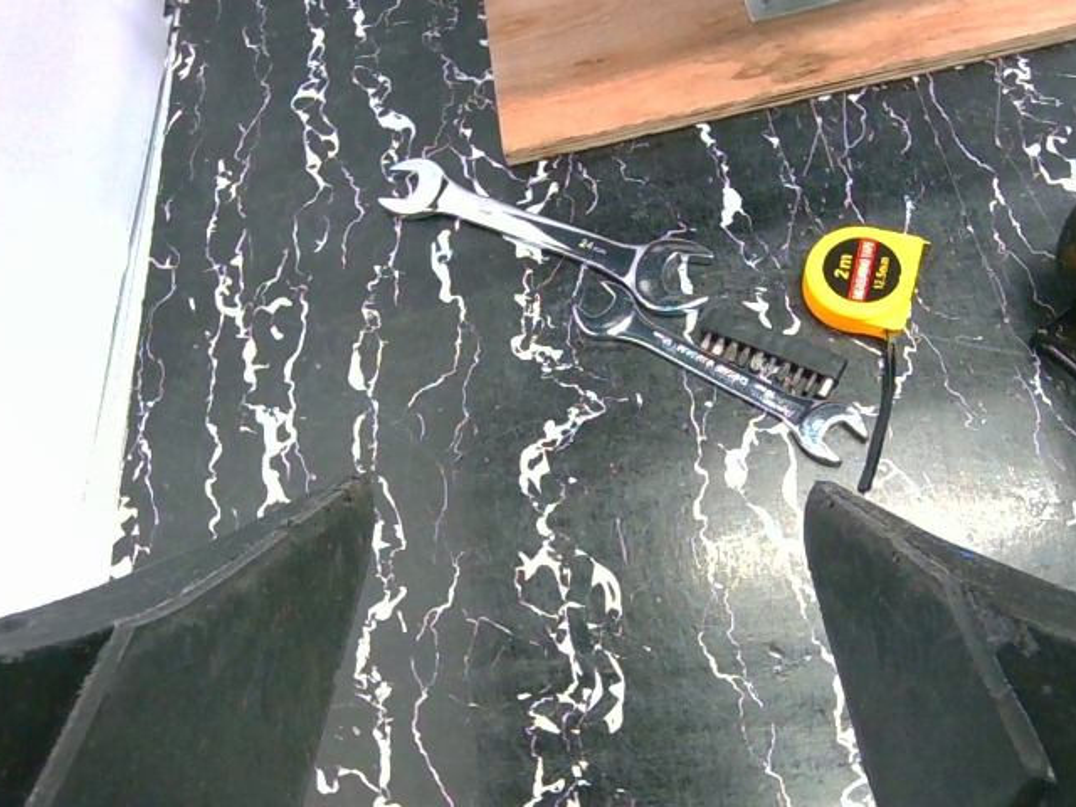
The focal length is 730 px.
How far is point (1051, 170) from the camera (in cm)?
40.7
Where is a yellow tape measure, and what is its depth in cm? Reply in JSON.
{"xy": [865, 259], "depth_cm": 38.2}
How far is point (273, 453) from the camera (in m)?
0.417
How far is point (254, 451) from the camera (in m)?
0.420
